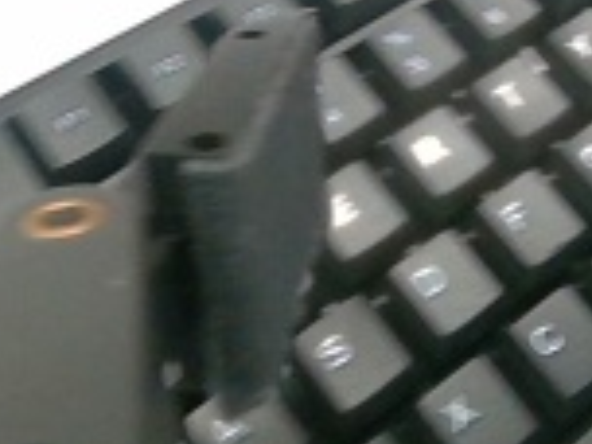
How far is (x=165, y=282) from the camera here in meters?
0.081

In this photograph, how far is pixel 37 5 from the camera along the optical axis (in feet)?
0.620

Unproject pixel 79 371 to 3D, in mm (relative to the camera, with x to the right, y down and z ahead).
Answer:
(-15, 11, 65)

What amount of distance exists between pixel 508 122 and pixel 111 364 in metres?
0.100

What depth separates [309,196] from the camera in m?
0.102

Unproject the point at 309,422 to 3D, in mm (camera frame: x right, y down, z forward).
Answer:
(3, 30, 131)

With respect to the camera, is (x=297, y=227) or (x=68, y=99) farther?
(x=68, y=99)

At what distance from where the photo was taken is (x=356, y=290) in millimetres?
141

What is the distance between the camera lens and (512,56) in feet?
0.517

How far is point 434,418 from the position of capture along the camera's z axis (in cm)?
12.9

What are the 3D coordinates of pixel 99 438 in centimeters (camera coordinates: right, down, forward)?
(-1.3, 1.4, 6.0)

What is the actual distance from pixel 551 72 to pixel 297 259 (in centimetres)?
8.2

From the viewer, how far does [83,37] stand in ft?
0.607

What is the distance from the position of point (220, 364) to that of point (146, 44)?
0.083 m

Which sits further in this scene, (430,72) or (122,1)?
(122,1)

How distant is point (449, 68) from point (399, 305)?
0.046 meters

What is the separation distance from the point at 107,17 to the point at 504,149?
0.302ft

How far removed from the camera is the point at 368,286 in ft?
0.463

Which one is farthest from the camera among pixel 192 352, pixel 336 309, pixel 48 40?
pixel 48 40

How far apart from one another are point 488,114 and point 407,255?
0.030 m

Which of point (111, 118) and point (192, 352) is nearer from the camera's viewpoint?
point (192, 352)

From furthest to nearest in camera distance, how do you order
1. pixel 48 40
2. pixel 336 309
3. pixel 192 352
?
pixel 48 40, pixel 336 309, pixel 192 352

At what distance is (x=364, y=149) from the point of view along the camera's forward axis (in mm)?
150
